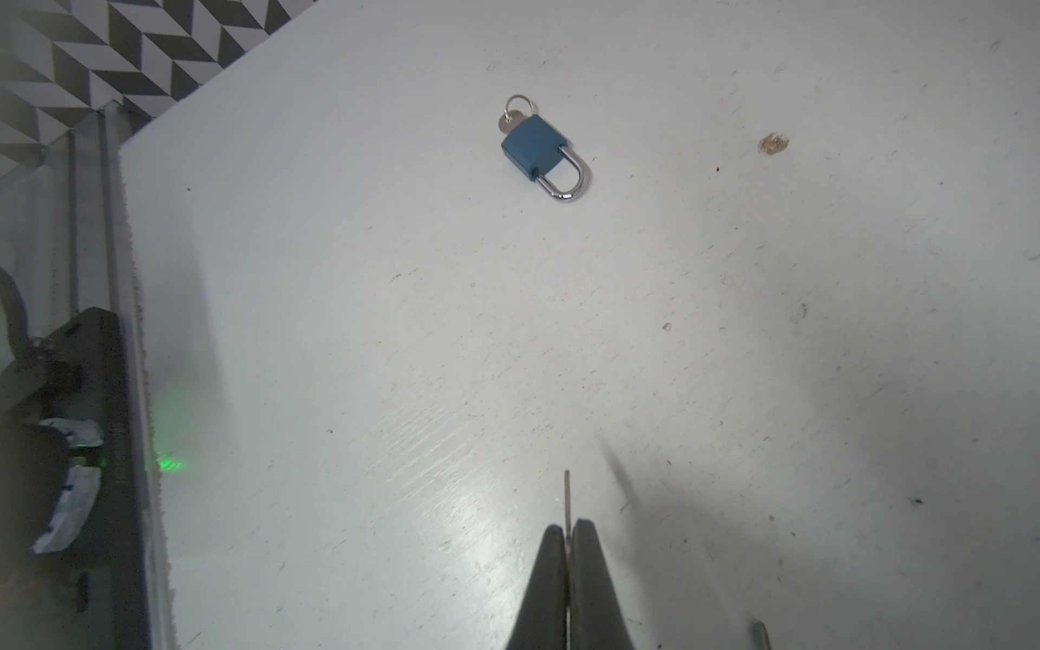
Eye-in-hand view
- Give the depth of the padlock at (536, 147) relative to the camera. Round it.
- About 18 centimeters
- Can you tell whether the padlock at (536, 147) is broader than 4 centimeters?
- No
